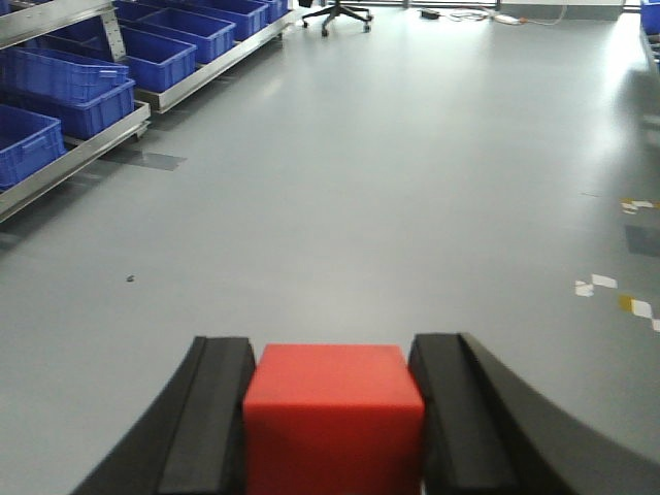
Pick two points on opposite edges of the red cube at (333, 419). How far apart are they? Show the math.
Real span ~ 3.4 cm
Edge pixels: (243, 419), (423, 419)
Span in the image = 423 - 243 = 180 px
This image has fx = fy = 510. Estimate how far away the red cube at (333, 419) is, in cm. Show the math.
Depth = focal length * real span / span in the image = 510 * 3.4 / 180 = 9.6 cm
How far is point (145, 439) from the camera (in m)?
0.085
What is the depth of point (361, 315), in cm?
160.4
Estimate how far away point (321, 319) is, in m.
1.575
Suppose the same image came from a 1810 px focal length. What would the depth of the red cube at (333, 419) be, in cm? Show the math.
Depth = focal length * real span / span in the image = 1810 * 3.4 / 180 = 34.2 cm
